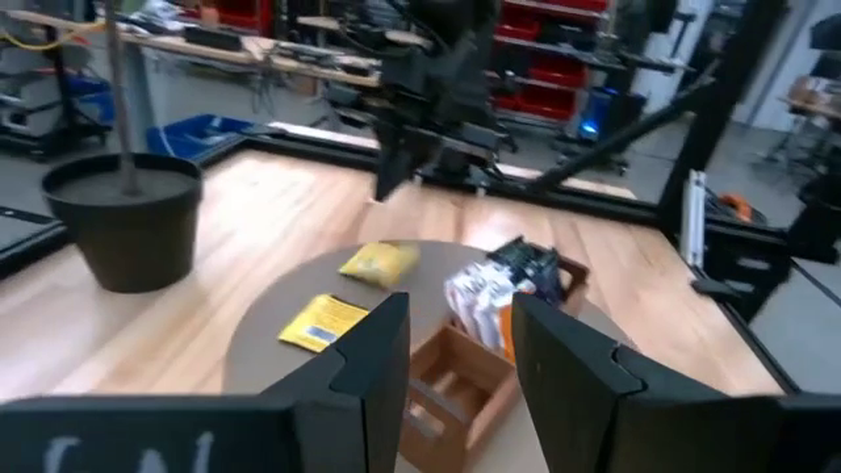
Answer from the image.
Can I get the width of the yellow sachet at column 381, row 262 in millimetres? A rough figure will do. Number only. 75
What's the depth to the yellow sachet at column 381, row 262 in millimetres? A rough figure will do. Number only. 474
